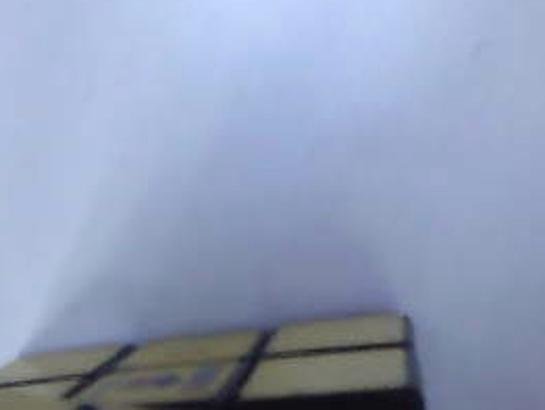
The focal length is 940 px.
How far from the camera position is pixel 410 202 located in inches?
5.05

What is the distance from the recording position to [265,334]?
0.409ft

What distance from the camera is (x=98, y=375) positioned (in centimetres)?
11.3

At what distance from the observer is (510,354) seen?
5.06 inches

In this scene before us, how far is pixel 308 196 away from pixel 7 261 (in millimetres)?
44

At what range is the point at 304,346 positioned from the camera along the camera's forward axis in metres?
0.11

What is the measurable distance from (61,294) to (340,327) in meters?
0.04

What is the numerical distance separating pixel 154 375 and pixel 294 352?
1.6 centimetres

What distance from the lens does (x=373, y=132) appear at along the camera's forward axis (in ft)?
0.42

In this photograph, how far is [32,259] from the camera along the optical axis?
13.3cm

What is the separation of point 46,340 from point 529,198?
0.07m

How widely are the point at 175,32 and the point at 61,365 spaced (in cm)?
4.7

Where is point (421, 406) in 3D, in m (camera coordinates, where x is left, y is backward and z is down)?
(-0.014, -0.092, 0.019)

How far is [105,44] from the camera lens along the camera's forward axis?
0.13 m

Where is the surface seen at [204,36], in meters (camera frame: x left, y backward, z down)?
(0.009, -0.129, -0.023)

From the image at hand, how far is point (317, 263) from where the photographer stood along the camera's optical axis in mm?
130

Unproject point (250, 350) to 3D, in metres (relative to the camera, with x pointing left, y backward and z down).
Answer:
(0.003, -0.115, 0.018)

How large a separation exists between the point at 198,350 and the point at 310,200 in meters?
0.03
